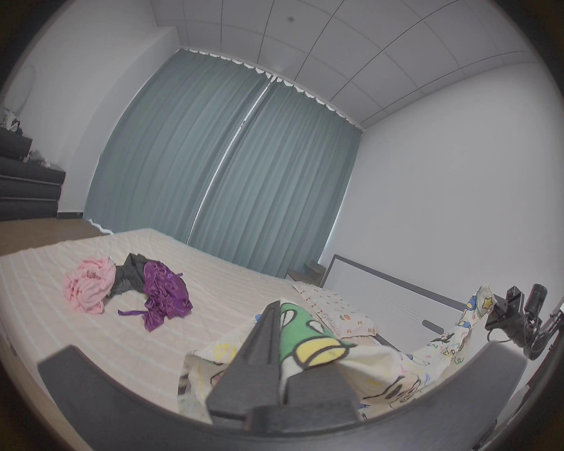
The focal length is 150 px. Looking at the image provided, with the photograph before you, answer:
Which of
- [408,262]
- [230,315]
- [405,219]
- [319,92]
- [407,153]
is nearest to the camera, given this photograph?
[230,315]

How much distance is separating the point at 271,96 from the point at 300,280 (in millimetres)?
2415

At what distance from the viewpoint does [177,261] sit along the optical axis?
900mm

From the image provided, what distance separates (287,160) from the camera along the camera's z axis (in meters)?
1.78

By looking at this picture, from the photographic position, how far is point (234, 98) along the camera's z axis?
5.023 ft

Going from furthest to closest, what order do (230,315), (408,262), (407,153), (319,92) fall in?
(319,92)
(407,153)
(408,262)
(230,315)

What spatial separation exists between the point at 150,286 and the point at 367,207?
185.4 cm

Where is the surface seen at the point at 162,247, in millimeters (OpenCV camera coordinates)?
(-906, 167, 972)

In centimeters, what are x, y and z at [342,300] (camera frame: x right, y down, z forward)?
(53.2, 65.2, 118.4)

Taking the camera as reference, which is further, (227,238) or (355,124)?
(355,124)

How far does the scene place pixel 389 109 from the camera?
1.45 m

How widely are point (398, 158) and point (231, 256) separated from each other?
6.981ft

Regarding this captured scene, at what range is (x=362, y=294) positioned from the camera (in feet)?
3.74

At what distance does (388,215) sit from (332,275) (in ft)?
2.78

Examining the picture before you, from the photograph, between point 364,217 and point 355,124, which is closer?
point 364,217

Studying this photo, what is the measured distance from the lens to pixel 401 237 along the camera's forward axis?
102.3cm

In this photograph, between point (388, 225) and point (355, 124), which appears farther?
point (355, 124)

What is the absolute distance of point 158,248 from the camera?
925 mm

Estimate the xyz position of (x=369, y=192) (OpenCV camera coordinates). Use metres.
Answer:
(1.011, -0.385, 1.572)

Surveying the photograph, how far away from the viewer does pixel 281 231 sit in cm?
183.7

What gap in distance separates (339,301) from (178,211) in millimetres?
1839

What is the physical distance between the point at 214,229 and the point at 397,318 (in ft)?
6.03

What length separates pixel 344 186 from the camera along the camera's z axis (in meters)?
2.03
